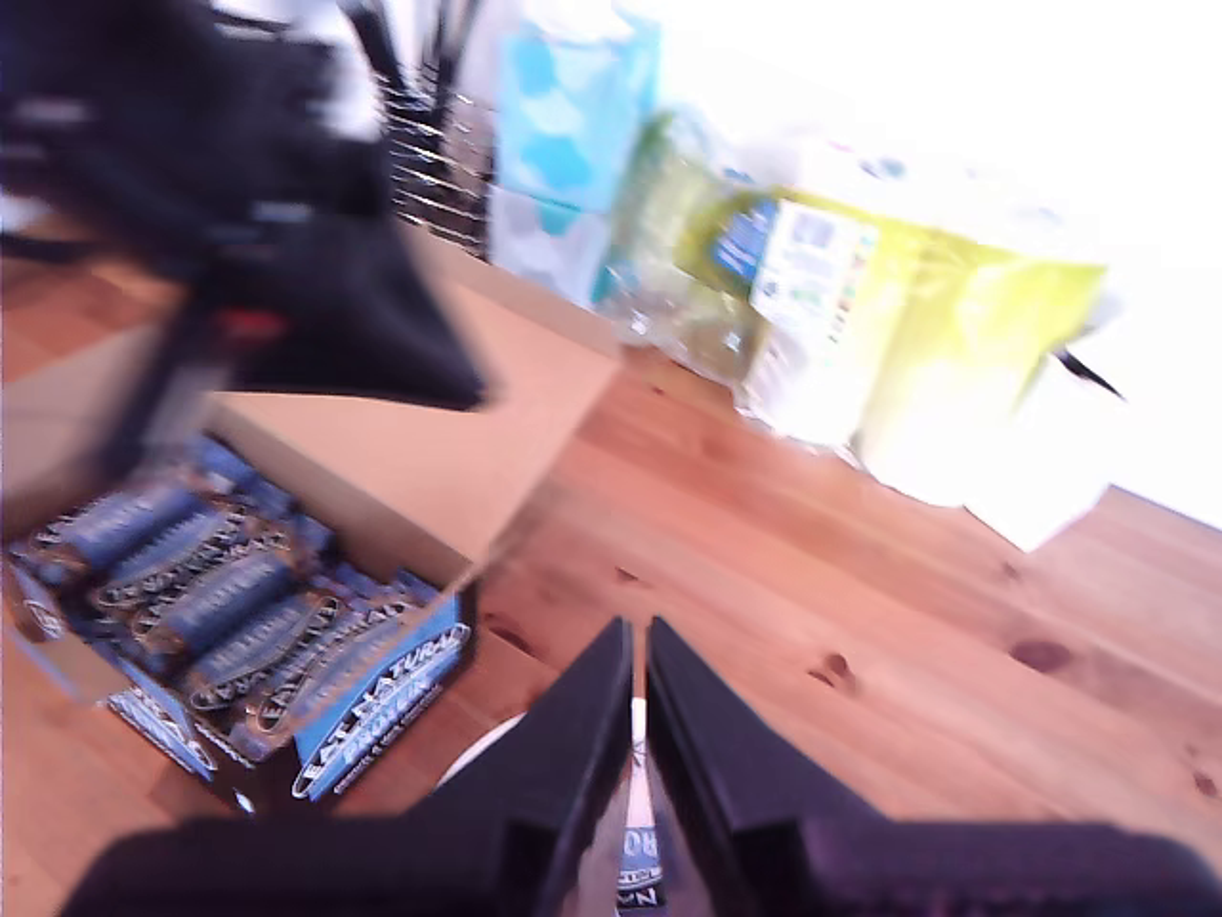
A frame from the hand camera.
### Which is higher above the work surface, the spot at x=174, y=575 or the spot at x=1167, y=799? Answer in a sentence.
The one that's higher is the spot at x=174, y=575.

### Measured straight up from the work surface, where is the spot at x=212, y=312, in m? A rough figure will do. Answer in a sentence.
Relative to the work surface, the height of the spot at x=212, y=312 is 0.32 m.

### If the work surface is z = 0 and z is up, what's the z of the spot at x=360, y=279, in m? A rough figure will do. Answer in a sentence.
The spot at x=360, y=279 is 0.33 m above the work surface.

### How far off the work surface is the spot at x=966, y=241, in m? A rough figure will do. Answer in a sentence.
Measured up from the work surface, the spot at x=966, y=241 is at 0.20 m.

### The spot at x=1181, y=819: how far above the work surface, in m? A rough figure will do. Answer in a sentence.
Measured up from the work surface, the spot at x=1181, y=819 is at 0.00 m.

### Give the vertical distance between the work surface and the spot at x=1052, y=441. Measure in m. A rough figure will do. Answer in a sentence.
The spot at x=1052, y=441 is 0.09 m above the work surface.

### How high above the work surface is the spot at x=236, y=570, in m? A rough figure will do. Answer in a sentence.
Relative to the work surface, the height of the spot at x=236, y=570 is 0.04 m.

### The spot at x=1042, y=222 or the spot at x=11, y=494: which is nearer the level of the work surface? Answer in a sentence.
The one that's lower is the spot at x=11, y=494.

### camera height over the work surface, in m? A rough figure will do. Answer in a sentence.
The camera is 0.44 m above the work surface.

